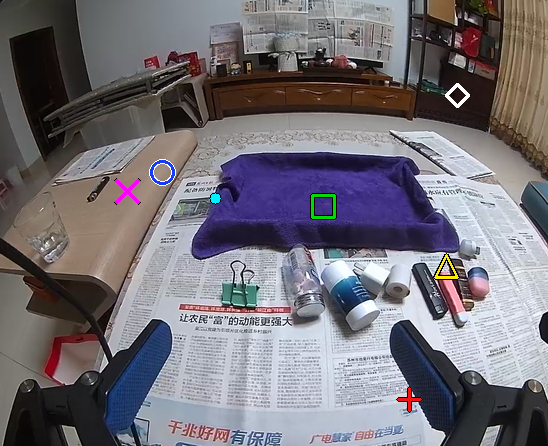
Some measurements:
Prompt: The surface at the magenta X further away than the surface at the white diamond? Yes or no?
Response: no

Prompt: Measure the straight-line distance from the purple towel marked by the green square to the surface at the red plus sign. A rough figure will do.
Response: About 30 cm, straight-line.

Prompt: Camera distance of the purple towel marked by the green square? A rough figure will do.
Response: About 41 cm.

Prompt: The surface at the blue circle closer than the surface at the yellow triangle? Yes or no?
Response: no

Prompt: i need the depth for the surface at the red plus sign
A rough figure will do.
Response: It's 19 cm away.

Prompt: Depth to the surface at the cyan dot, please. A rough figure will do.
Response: Close to 40 cm.

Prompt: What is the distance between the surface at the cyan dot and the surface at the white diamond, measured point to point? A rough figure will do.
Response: Somewhere around 274 cm.

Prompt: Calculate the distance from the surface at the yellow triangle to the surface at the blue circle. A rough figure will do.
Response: Roughly 53 cm in a straight line.

